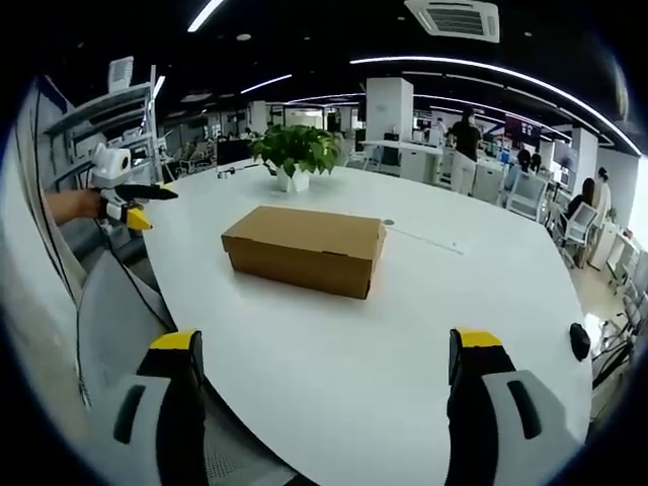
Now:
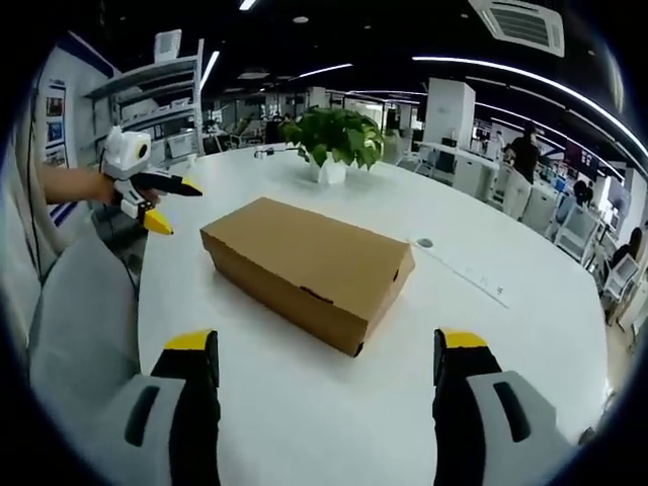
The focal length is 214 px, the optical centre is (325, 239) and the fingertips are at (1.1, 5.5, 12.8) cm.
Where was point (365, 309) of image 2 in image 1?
[368, 254]
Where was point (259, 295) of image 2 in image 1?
[279, 275]
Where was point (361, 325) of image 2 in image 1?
[368, 267]
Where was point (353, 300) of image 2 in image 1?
[358, 252]
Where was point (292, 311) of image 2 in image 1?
[309, 278]
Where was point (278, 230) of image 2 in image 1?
[288, 225]
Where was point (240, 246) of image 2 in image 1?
[261, 238]
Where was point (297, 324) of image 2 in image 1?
[313, 288]
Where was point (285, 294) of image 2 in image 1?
[305, 264]
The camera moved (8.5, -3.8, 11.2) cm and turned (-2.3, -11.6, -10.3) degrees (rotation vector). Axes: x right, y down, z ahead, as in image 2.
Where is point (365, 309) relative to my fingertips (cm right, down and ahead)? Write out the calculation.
Same point in image 1: (368, 254)
Lens distortion: small
Without the rotation = (368, 254) rotated by (2.3, 11.6, 10.3) degrees = (412, 258)
Disparity in y = 258 − 309 = -51 px
Pixels from centre = 258 − 239 = 19 px
Depth = (focal length × move down − pixels from centre × move ahead) / disparity = (214 × (-3.8) − 19 × 11.2) / (-51) = (-813.2 − 212.8) / (-51) = -1026 / (-51) = 20.1 cm
Right of the camera ≈ 4.0 cm
Down from the camera ≈ 7.0 cm
From the fingertips = (right, down, depth) − fingertips = (4.0, 7.0, 20.1) − (1.1, 5.5, 12.8) = (2.9, 1.5, 7.3) cm
Between the fingers? no
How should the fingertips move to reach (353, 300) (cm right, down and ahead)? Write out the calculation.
Same point in image 1: (358, 252)
Lens distortion: small
Without the rotation = (358, 252) rotated by (2.3, 11.6, 10.3) degrees = (402, 254)
Disparity in x = 402 − 353 = 49 px
Pixels from centre = 402 − 325 = 77 px
Depth = (focal length × move right − pixels from centre × move ahead) / disparity = (214 × 8.5 − 77 × 11.2) / 49 = (1819 − 862.4) / 49 = 956.6 / 49 = 19.5 cm
Right of the camera ≈ 2.7 cm
Down from the camera ≈ 5.8 cm
From the fingertips = (right, down, depth) − fingertips = (2.7, 5.8, 19.5) − (1.1, 5.5, 12.8) = (1.6, 0.3, 6.7) cm
Between the fingers? no
